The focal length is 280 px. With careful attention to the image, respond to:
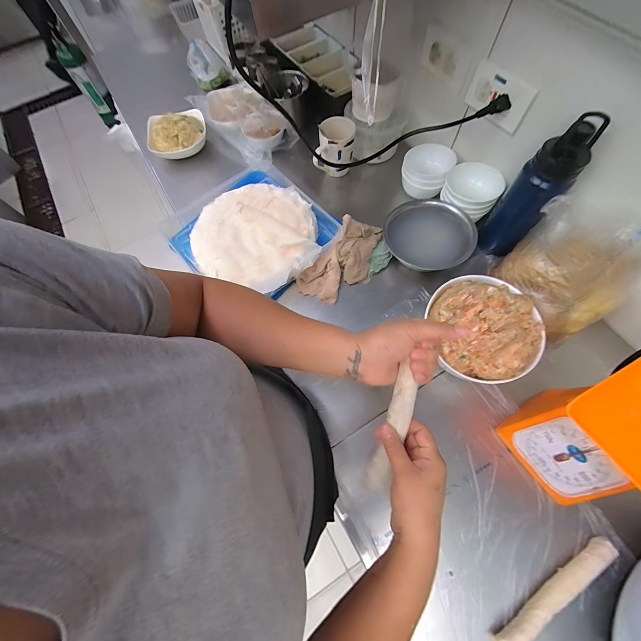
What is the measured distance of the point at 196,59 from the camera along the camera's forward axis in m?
0.801

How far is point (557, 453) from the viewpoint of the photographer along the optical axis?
0.412 meters

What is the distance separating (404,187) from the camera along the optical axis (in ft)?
2.132

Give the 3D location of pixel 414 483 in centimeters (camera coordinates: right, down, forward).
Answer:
(9.8, 17.0, 29.6)

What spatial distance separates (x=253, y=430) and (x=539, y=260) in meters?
0.522

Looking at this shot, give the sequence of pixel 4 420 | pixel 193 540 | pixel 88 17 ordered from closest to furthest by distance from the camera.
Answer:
1. pixel 4 420
2. pixel 193 540
3. pixel 88 17

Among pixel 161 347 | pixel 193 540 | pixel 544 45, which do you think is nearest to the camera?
pixel 193 540

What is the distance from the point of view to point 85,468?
5.15 inches

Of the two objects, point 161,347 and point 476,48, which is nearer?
point 161,347

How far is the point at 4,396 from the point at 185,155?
0.801 meters

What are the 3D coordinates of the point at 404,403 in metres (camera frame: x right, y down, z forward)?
(0.099, 0.098, 0.335)

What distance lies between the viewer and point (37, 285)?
0.146 meters

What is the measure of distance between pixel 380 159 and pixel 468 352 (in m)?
0.524

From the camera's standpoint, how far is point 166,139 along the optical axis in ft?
2.359

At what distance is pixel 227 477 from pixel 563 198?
1.934ft

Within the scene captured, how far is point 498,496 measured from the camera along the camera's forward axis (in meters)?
0.444

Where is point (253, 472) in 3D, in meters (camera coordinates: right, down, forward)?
(-0.046, 0.106, 0.198)

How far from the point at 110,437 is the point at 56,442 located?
2.0 centimetres

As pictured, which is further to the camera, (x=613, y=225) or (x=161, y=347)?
(x=613, y=225)

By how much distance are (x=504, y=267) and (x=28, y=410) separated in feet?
2.053

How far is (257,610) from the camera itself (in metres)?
0.169

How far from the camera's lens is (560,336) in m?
0.486

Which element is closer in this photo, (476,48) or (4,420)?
(4,420)
